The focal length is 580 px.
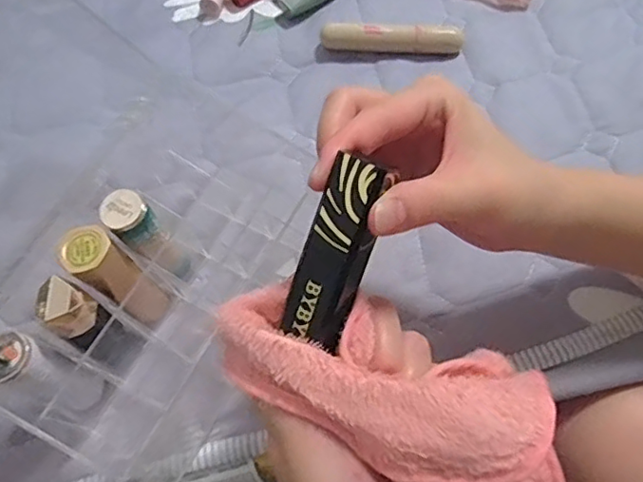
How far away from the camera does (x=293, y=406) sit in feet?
0.696

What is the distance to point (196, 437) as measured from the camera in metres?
0.333

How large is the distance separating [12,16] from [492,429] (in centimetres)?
46.6

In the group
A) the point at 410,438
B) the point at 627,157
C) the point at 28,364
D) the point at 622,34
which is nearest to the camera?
the point at 410,438

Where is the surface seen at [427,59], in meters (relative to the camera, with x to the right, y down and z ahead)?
(0.079, -0.134, 0.418)

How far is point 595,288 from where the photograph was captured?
340 mm

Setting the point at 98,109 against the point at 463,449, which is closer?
the point at 463,449

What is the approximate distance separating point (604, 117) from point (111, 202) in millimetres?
315

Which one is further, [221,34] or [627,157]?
[221,34]

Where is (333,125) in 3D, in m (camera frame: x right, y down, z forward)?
(0.005, -0.046, 0.230)

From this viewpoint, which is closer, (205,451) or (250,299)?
(250,299)

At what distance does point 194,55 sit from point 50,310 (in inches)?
9.39

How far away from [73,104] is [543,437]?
36.9cm

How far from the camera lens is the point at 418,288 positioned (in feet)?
1.150

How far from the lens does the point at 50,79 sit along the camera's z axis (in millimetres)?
425

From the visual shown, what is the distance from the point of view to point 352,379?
20.2 cm

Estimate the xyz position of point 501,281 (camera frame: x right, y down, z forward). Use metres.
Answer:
(0.108, 0.024, 0.347)

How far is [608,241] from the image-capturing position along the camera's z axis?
27.0cm

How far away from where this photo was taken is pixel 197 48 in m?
0.432

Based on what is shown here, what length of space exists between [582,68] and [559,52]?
0.071 feet

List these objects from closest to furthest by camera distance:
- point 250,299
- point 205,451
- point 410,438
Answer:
point 410,438, point 250,299, point 205,451

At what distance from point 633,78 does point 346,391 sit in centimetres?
32.3

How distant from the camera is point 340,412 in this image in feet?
0.661
